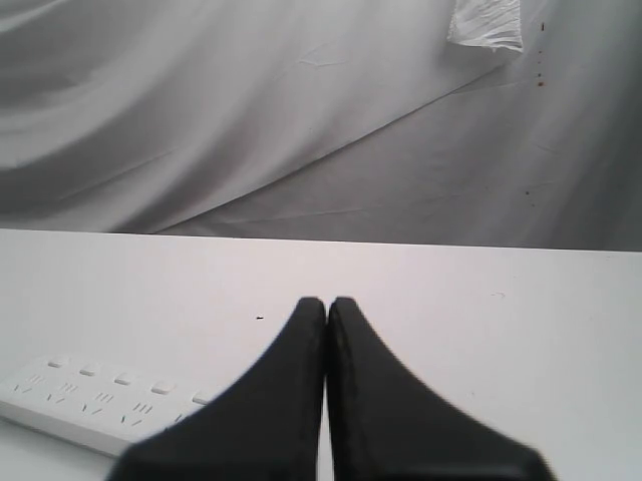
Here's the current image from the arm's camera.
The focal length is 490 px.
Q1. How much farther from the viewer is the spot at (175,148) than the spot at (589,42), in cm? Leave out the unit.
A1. 31.8

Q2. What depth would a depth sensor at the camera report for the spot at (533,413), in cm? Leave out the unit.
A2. 39.8

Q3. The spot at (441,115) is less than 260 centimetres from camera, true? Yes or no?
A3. Yes.

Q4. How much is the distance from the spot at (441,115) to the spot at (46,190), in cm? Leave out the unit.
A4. 116.5

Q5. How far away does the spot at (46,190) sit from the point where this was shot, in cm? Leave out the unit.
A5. 149.6

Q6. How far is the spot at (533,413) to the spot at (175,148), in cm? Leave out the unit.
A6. 115.2

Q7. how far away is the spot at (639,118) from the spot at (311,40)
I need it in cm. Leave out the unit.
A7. 72.5

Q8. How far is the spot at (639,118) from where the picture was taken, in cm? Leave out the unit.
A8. 104.3

